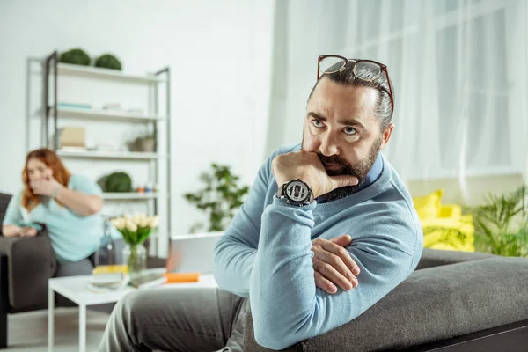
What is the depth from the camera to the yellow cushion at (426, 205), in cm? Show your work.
Edge pixels: (413, 203), (441, 203)
True span parallel to the image plane: about 14.9 cm
Span in pixels = 441 - 413 = 28 px
Focal length: about 520 px
Distance from the camera = focal length * true span / span in pixels = 520 * 14.9 / 28 = 276.7 cm
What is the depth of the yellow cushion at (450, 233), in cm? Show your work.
Edge pixels: (423, 233), (474, 233)
True span parallel to the image plane: about 24.9 cm
Span in pixels = 474 - 423 = 51 px
Distance from the camera = focal length * true span / span in pixels = 520 * 24.9 / 51 = 253.9 cm
